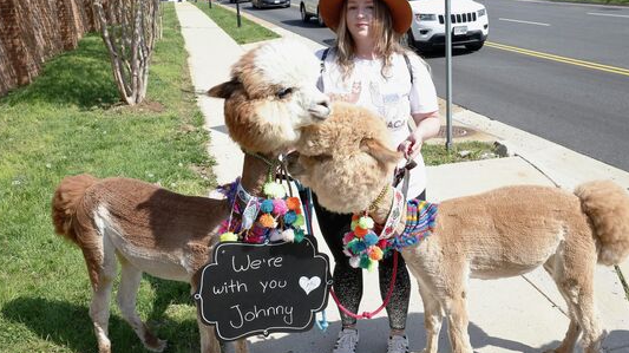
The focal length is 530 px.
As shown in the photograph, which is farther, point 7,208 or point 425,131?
point 7,208

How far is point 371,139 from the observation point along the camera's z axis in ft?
6.78

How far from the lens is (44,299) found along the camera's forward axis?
3.76 m

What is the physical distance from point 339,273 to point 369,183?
106 centimetres

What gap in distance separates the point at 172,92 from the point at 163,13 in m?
25.6

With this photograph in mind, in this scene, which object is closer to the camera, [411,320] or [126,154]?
[411,320]

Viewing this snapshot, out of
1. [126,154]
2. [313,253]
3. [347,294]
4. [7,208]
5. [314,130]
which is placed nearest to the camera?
[314,130]

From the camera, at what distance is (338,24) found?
9.48ft

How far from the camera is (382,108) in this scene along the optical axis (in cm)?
267

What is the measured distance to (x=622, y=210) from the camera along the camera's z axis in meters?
2.45

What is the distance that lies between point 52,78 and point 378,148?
10.8 m

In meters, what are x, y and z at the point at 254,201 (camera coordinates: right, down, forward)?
(-0.26, 0.11, 2.33)

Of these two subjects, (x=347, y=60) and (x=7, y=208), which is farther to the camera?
(x=7, y=208)

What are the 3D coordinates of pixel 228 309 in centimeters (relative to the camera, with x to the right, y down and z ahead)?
(-40, 61, 246)

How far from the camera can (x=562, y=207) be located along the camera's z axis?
8.23 feet

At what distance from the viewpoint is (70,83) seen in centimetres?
1078

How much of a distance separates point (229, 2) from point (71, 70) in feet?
119

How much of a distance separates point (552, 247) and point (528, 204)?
23 centimetres

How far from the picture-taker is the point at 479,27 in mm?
13941

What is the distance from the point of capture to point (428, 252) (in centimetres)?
244

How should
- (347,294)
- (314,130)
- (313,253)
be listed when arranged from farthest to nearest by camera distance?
1. (347,294)
2. (313,253)
3. (314,130)

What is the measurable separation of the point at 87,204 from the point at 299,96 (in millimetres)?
1422

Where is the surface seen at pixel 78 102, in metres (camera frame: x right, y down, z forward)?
(-4.33, -1.37, 9.78)
